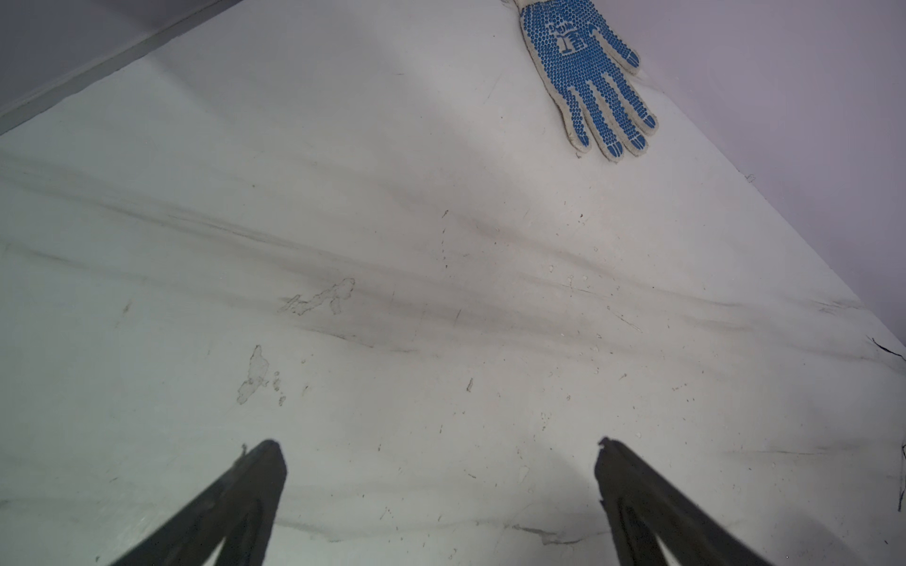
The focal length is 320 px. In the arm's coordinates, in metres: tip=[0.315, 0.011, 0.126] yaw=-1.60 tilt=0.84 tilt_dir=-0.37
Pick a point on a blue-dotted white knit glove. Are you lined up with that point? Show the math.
Blue-dotted white knit glove: at (574, 45)
Where the gripper would land if lowered straight down: (383, 422)
Gap right in the image ≈ 0.175 m
Gap up in the image ≈ 0.335 m
Image right, in the arm's axes = (cos(yaw), sin(yaw)) = (cos(-1.60), sin(-1.60)) = (-0.029, -1.000)
Image up, in the arm's axes = (-sin(yaw), cos(yaw)) = (1.000, -0.029)
Move = gap right × image right + gap up × image up = 0.175 × (-0.029, -1.000) + 0.335 × (1.000, -0.029) = (0.330, -0.185) m
Goal = tip + move = (0.315, 0.011) + (0.330, -0.185) = (0.645, -0.174) m
Distance to move = √(0.330² + (-0.185)²) = 0.378 m
Lined up (within 0.02 m)? 0.378 ≥ 0.02, so no
